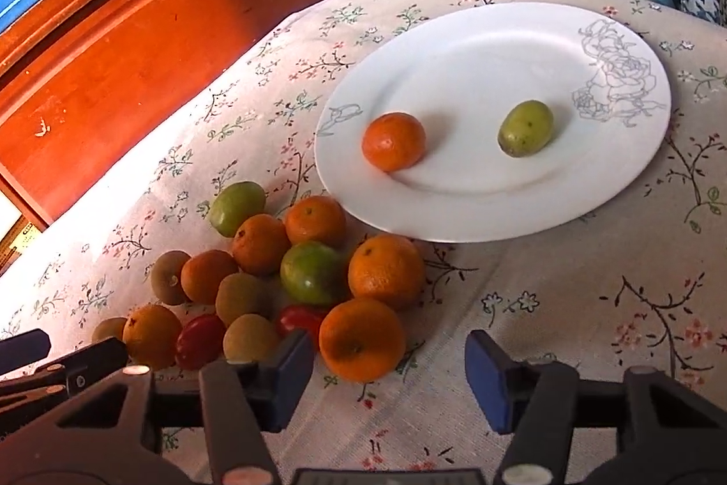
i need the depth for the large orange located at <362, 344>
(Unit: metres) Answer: 0.170 metres
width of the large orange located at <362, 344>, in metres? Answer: 0.032 metres
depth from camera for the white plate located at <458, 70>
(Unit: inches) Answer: 11.4 inches
